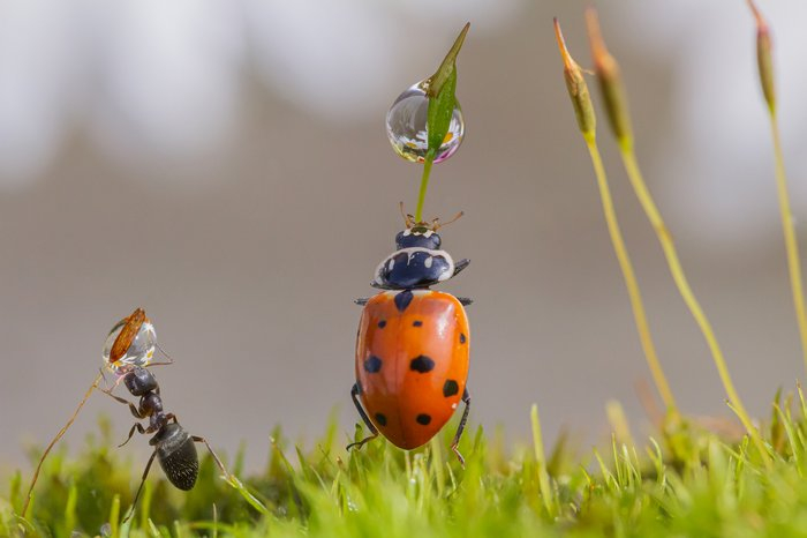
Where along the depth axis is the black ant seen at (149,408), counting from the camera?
About 1.4 inches.
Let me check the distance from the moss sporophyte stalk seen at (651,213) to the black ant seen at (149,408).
About 0.5 inches.
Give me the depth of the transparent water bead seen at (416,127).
About 1.3 inches.
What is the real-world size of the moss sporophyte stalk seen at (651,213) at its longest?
About 0.4 inches.
